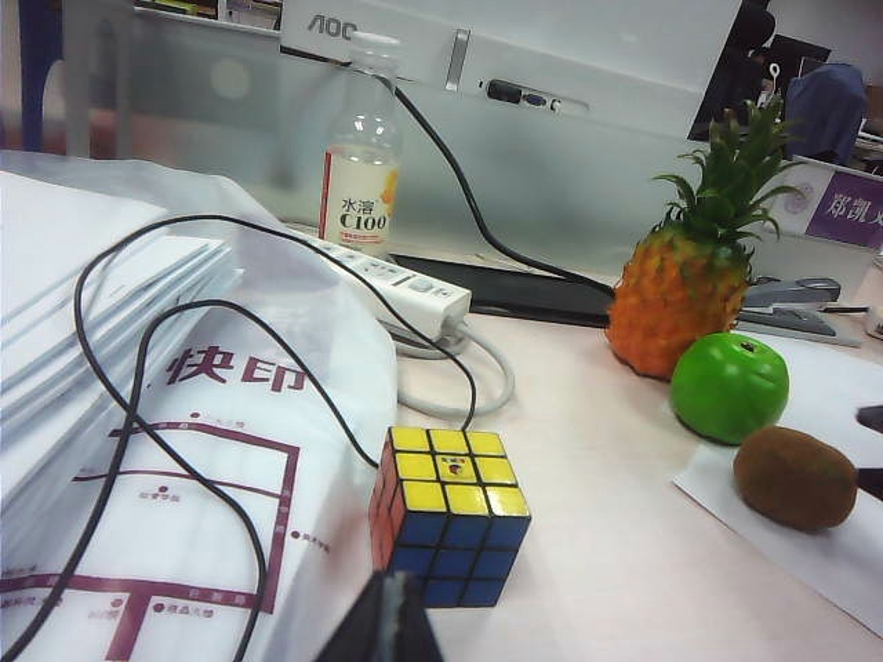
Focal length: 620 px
Which side of the fingers is the pineapple seen at (683,290) on, and how far over?
A: right: 7 inches
B: left: 7 inches
Answer: A
How far does the hand need to go straight ahead to be even with the power strip seen at (393,283)?
A: 15 inches
B: 25 inches
C: 42 inches
Answer: A
How far in the gripper's pointing direction does the pineapple seen at (683,290) lie beyond the fingertips?
A: 15 inches
B: 10 inches
C: 23 inches
D: 35 inches
Answer: A
